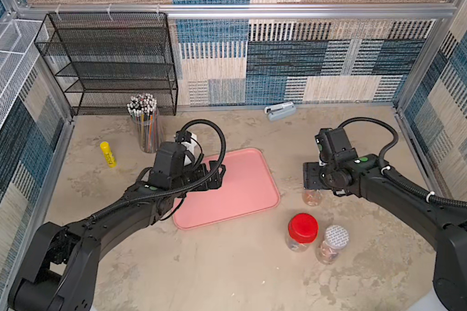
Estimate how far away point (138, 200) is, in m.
0.633
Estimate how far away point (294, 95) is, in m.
1.245
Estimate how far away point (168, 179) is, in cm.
70.5
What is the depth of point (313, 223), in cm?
85.5
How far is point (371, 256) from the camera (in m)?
0.899
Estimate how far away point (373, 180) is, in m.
0.611
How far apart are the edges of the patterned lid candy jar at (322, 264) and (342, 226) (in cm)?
13.7
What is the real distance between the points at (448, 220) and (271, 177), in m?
0.575
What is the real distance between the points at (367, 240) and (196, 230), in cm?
45.8
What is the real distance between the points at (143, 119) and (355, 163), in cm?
59.1
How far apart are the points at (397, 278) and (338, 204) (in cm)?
22.9
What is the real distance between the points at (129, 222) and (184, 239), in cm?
37.8
